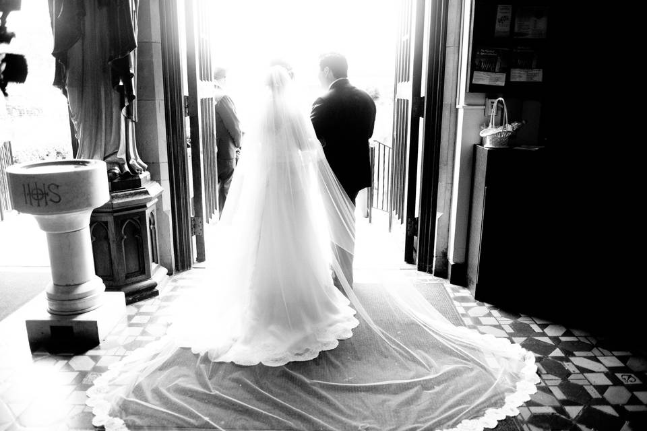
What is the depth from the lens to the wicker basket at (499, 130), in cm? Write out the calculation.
Edge pixels: (504, 99), (483, 145)
Actual size across the view ~ 34.7 cm
Apparent size = sqrt((504 - 483)**2 + (145 - 99)**2) = 51 px
Focal length ~ 500 px
Distance = focal length * actual size / apparent size = 500 * 34.7 / 51 = 340.2 cm
